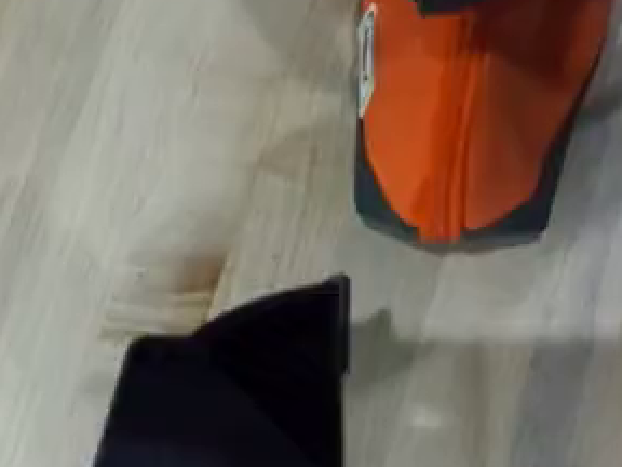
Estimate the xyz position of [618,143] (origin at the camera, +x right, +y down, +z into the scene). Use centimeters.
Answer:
(13.0, -3.8, 32.7)

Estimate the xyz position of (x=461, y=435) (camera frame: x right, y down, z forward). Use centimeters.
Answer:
(6.1, 8.2, 31.3)

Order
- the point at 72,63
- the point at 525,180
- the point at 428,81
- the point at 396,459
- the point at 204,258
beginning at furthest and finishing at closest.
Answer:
the point at 72,63, the point at 204,258, the point at 396,459, the point at 525,180, the point at 428,81

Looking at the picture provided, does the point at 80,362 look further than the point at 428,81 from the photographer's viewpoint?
Yes

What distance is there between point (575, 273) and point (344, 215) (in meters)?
0.10

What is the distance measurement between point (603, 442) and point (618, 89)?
14.7 centimetres

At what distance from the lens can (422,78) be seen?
25.6 centimetres

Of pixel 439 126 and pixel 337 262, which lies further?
pixel 337 262

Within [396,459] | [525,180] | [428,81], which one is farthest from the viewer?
[396,459]

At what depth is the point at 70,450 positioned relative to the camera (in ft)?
1.13

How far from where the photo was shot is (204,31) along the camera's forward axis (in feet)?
1.24

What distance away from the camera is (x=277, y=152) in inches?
14.02

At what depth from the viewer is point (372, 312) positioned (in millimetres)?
331

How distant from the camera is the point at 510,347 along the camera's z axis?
1.039 ft

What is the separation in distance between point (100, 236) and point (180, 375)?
0.23 meters

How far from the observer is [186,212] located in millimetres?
358

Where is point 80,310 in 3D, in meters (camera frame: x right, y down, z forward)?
(-0.103, 0.035, 0.358)

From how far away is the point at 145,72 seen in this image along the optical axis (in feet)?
1.24

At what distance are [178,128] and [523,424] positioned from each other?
7.92 inches

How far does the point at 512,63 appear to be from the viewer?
25.1 centimetres

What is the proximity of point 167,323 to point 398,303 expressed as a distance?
102mm

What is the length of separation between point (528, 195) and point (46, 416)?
226mm

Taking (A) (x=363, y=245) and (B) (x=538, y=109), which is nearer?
(B) (x=538, y=109)
